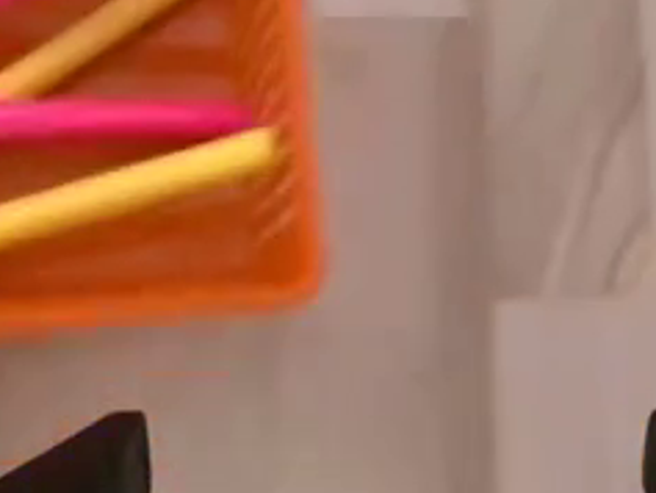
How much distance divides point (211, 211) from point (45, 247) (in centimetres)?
4.5

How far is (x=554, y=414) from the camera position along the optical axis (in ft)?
0.802

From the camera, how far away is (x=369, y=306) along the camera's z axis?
0.244m

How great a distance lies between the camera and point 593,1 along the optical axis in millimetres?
261

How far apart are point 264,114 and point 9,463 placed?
113mm

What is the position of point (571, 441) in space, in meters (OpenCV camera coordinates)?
(0.067, 0.054, 0.244)

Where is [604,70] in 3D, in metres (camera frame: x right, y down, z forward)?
(0.079, -0.050, 0.259)

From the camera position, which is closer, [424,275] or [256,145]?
[256,145]

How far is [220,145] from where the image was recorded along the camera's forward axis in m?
0.201

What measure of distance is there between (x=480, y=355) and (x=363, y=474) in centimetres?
4.5

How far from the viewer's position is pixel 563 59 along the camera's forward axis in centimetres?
25.8

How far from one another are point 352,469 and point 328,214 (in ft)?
0.228

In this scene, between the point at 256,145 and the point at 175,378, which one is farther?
the point at 175,378

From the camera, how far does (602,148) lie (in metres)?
0.256

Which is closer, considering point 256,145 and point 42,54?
point 256,145

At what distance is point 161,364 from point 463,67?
0.384 feet

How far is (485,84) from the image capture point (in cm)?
25.5

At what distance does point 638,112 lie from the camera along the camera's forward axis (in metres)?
0.258

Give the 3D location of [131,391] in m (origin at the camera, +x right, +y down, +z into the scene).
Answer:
(-0.052, 0.039, 0.236)

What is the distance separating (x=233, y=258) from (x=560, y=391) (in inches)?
3.80

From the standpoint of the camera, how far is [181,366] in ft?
0.782
